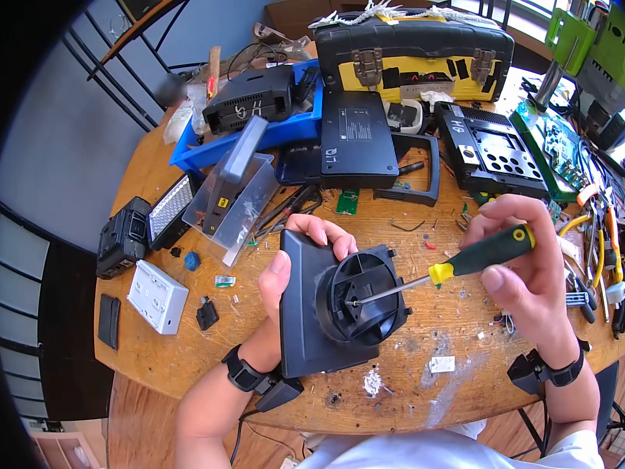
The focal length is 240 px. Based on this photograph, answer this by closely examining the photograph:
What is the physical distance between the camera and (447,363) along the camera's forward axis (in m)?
0.231

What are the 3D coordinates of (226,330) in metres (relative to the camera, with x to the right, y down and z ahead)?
(-0.137, 0.141, 0.333)

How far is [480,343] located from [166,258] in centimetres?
55.6

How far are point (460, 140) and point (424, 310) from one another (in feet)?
0.803

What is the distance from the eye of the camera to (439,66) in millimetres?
298

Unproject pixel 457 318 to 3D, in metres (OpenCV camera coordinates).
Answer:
(0.180, 0.104, 0.249)

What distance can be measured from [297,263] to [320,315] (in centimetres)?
5.1

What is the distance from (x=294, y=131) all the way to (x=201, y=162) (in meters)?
0.197

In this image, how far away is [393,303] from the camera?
0.784 feet

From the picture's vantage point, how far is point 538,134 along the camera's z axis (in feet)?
0.867

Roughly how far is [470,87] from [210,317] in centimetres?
61.5

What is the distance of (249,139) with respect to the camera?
26.0cm

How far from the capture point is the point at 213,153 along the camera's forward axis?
15.74 inches

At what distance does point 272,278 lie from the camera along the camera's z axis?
0.190m

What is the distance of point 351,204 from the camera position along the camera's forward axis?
1.123 ft

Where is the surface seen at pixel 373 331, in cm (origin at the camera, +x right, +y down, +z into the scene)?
(5.8, 9.4, 21.5)

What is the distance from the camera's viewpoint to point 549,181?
248mm

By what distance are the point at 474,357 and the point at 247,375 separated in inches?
11.08
